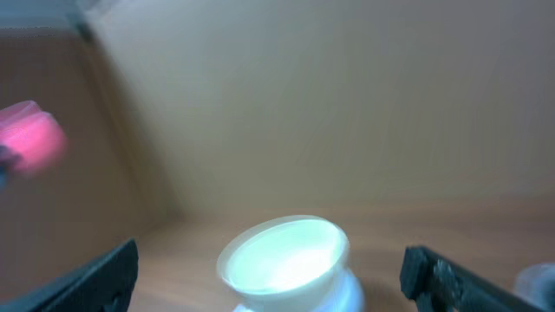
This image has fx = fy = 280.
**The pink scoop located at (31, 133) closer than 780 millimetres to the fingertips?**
Yes

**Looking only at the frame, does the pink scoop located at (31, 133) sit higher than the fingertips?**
Yes

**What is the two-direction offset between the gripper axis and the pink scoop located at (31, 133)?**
Left by 267 millimetres, down by 33 millimetres

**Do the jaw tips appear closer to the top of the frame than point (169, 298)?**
Yes

